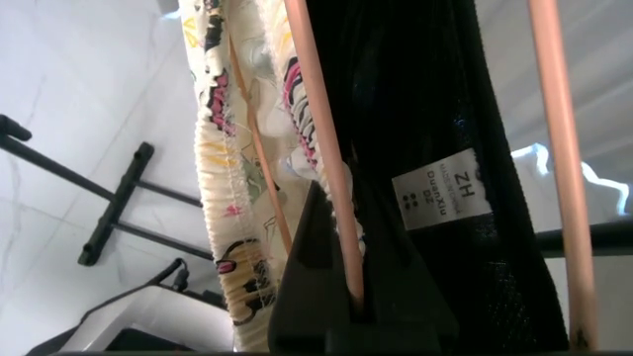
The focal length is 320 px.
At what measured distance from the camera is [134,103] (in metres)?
1.115

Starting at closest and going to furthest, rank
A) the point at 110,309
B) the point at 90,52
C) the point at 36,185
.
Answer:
the point at 110,309 < the point at 36,185 < the point at 90,52

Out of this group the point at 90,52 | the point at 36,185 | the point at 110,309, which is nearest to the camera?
the point at 110,309

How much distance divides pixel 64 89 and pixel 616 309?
2.015m

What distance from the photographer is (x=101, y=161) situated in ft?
3.422

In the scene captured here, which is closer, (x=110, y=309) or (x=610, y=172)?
(x=110, y=309)

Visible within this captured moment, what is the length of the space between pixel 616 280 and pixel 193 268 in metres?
1.441

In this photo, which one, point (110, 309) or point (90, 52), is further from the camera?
point (90, 52)

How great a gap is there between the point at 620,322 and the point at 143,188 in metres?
1.616

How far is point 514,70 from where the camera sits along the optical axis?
38.84 inches

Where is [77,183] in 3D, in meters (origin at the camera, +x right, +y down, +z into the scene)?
(-0.584, 0.012, 0.783)

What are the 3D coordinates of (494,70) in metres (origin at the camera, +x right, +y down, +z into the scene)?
(0.574, -0.343, 1.008)

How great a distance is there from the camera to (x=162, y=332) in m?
0.723

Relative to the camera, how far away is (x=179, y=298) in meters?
0.755

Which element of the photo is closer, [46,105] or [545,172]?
[46,105]

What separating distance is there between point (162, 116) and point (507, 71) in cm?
115.4

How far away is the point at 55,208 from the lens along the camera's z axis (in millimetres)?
984

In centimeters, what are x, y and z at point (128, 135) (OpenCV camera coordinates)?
(-63.1, -14.4, 108.1)

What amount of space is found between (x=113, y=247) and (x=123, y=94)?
0.531m

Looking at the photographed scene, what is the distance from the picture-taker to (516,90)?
105.7cm

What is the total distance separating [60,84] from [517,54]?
1481mm

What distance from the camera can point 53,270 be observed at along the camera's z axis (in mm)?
937

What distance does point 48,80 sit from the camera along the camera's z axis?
42.96 inches
